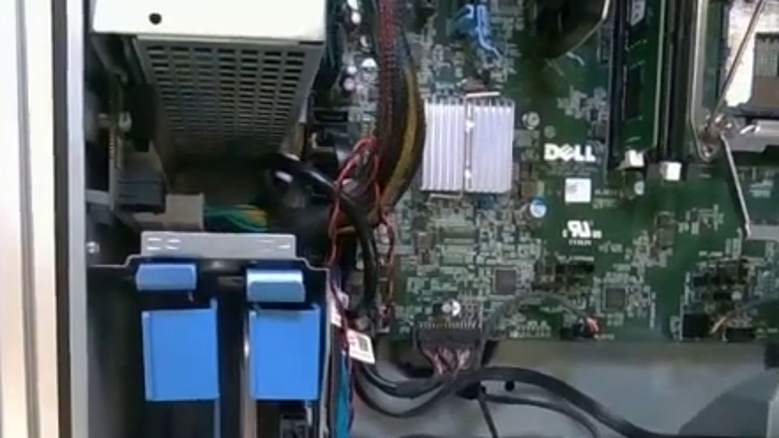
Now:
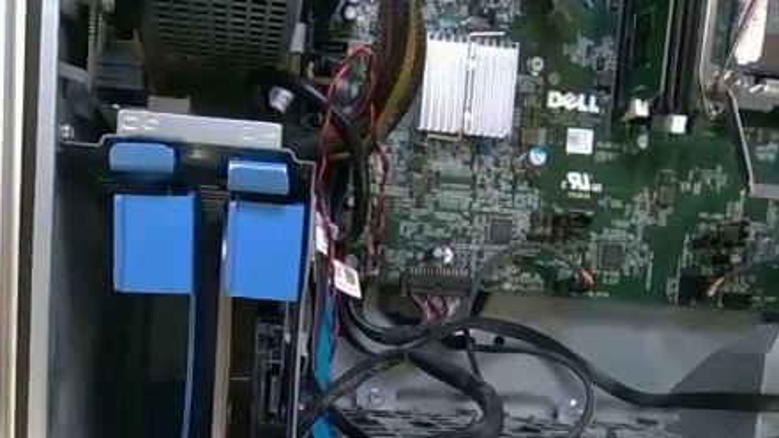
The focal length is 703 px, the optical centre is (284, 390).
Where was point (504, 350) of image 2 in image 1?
[515, 400]
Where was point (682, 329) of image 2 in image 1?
[688, 362]
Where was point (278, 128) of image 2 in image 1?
[292, 238]
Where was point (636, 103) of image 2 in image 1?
[631, 154]
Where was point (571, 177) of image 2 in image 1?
[571, 225]
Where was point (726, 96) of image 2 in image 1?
[719, 139]
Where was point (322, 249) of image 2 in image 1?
[336, 325]
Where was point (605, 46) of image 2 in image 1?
[597, 98]
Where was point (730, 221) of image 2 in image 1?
[729, 258]
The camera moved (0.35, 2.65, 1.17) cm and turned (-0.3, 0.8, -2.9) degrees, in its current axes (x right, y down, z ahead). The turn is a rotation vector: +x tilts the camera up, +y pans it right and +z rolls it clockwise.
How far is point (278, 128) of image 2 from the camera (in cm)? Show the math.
Match in image 1: (292, 238)
Lens distortion: small
Corrected for the turn = (292, 238) rotated by (0.3, -0.8, 2.9) degrees = (290, 235)
Disparity in y = 235 − 128 = 107 px
Pixels from centre = 235 − 390 = -155 px
Depth = (focal length × move down − pixels from centre × move ahead) ÷ disparity = (703 × 2.65 − (-155) × 1.17) ÷ 107 = (1862.95 − (-181.35)) ÷ 107 = 2044.3 ÷ 107 = 19.1 cm
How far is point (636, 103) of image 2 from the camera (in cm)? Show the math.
Match in image 1: (631, 154)
Lens distortion: small
Corrected for the turn = (631, 154) rotated by (0.3, -0.8, 2.9) degrees = (631, 169)
Disparity in y = 169 − 103 = 66 px
Pixels from centre = 169 − 390 = -221 px
Depth = (focal length × move down − pixels from centre × move ahead) ÷ disparity = (703 × 2.65 − (-221) × 1.17) ÷ 66 = (1862.95 − (-258.57)) ÷ 66 = 2121.52 ÷ 66 = 32.1 cm
